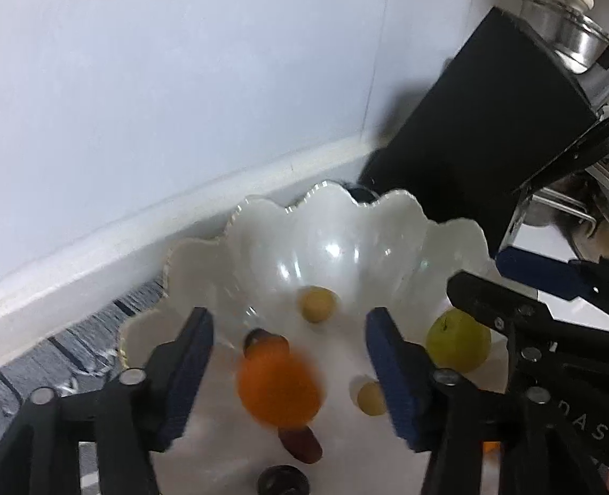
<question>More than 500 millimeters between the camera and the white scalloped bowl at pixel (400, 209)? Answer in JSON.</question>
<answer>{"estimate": false}</answer>
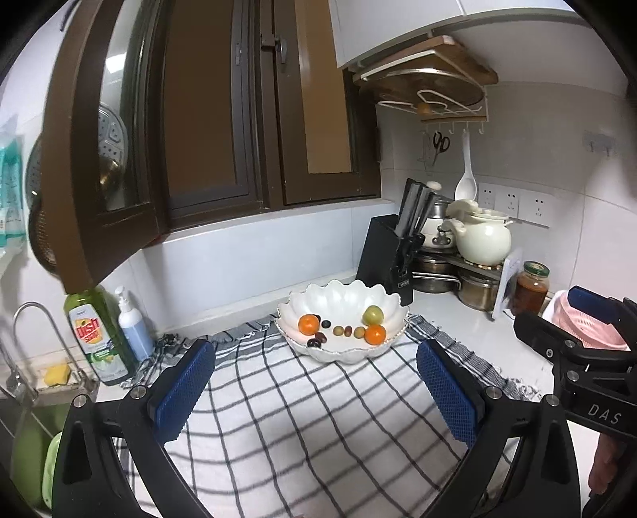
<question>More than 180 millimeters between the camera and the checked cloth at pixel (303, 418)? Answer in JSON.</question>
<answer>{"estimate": true}</answer>
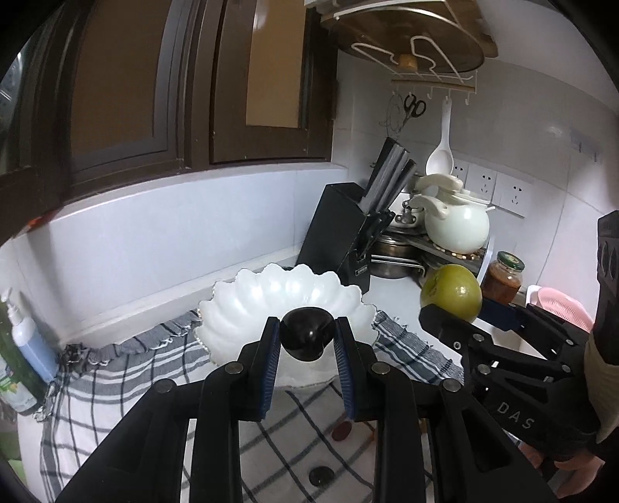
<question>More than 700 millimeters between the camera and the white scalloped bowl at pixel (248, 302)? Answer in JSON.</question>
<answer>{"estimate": false}</answer>
